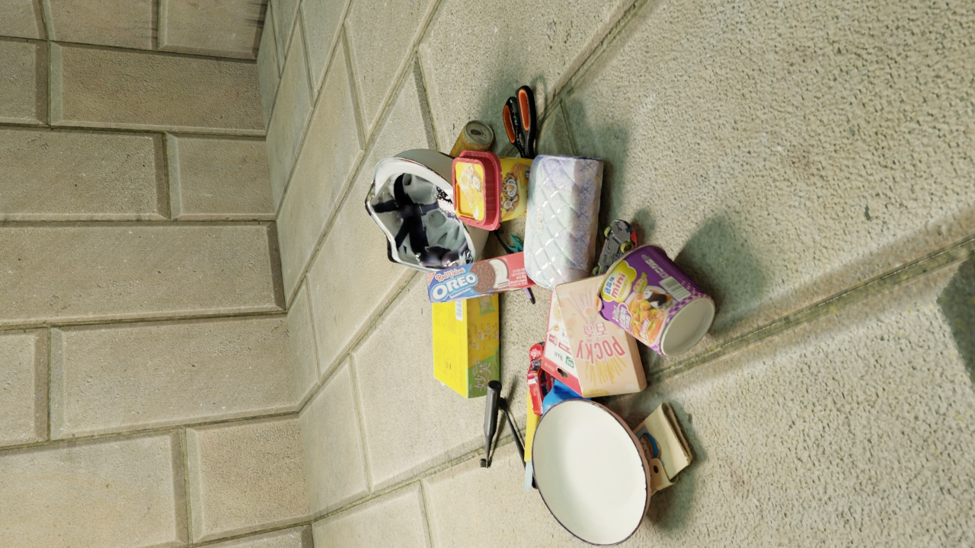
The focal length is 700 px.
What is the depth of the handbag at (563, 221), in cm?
100.2
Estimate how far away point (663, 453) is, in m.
0.868
